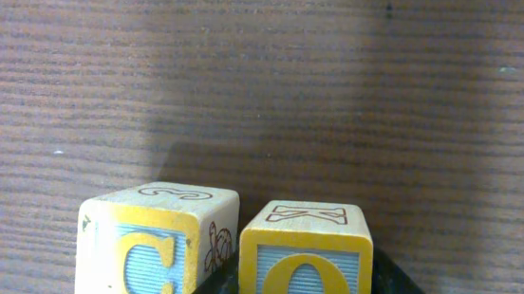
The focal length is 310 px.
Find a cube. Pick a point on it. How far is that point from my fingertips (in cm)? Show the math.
Where the fingertips would meet: pixel (303, 264), depth ~ 9.5 cm
Cube: pixel (307, 244), depth ~ 7.0 cm
Forward = object depth - fingertip depth = 7.0 - 9.5 = -2.5 cm
Right of the fingertips ~ 0.1 cm
Down from the fingertips ~ -1.4 cm
Distance = sqrt(forward**2 + right**2 + down**2) = sqrt((-2.5)**2 + 0.1**2 + (-1.4)**2) = 2.9 cm
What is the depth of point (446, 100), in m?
0.092
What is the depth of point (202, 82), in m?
0.098
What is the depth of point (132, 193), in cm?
8.1
